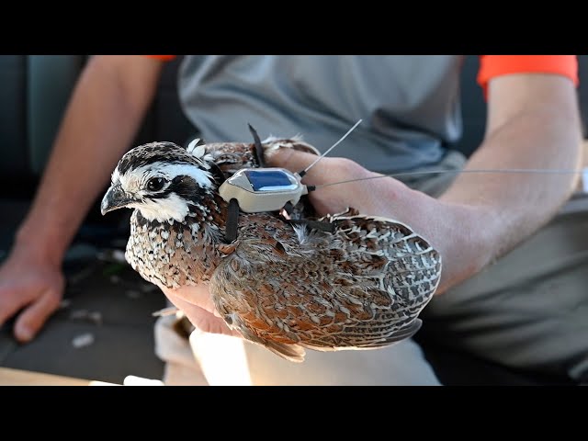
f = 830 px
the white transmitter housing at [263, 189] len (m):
0.042
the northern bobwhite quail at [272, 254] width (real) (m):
0.097
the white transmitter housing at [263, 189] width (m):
0.020
